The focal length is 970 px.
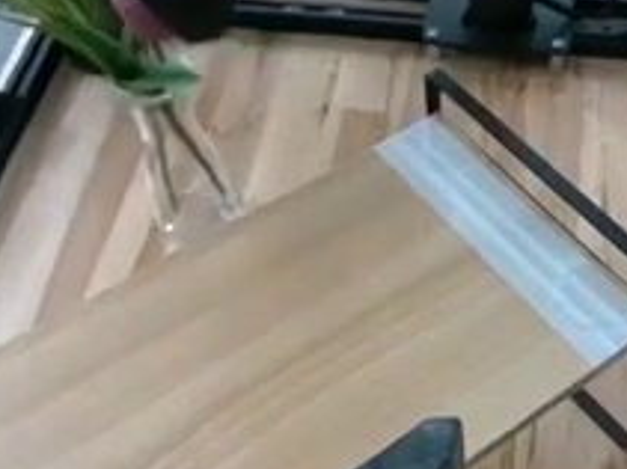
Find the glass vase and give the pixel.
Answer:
(176, 167)

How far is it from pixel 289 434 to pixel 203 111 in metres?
0.420

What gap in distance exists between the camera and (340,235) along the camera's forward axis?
0.546 meters

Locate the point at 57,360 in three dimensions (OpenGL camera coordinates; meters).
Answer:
(-0.122, -0.064, -0.518)

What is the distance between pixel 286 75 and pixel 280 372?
0.411 metres

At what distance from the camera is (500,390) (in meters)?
0.472

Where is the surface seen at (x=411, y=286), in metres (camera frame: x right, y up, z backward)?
(0.053, -0.028, -0.519)

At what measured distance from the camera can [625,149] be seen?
756 mm

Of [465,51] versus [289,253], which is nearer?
[289,253]

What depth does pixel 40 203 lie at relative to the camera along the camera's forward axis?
2.596 ft

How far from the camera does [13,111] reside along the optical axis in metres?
0.831

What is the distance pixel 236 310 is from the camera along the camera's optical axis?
0.524 metres

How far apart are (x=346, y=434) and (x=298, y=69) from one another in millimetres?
455

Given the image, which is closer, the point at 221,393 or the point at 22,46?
the point at 221,393

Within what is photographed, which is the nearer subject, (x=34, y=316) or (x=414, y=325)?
(x=414, y=325)

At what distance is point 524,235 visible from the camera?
53.0cm

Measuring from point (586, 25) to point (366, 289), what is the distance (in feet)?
1.373

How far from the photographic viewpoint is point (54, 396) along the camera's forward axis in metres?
0.505
